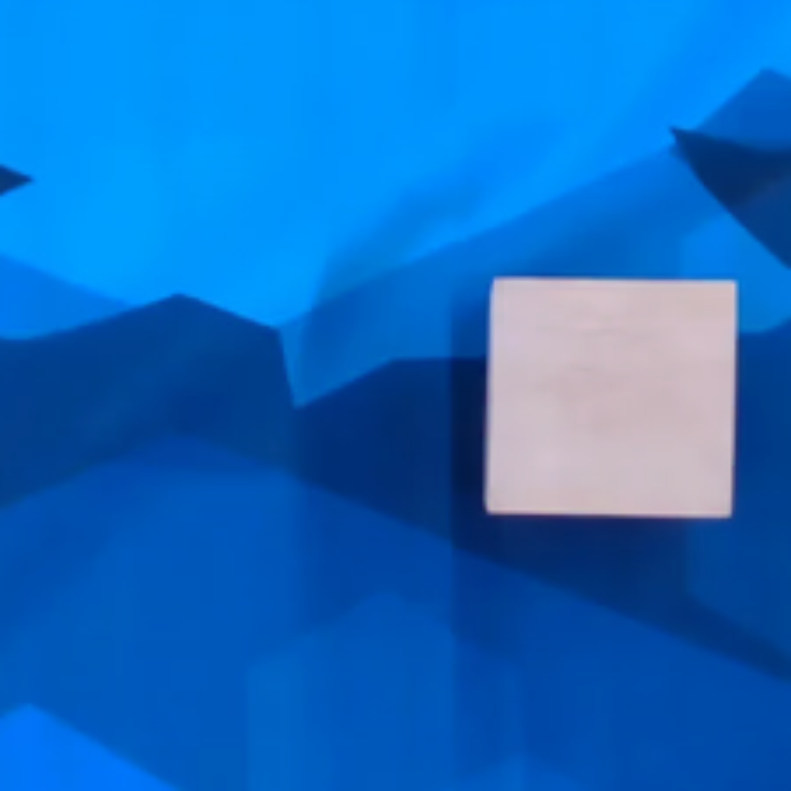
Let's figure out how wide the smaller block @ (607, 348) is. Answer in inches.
2.4 inches.
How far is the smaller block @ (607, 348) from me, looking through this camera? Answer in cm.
39.1 centimeters.
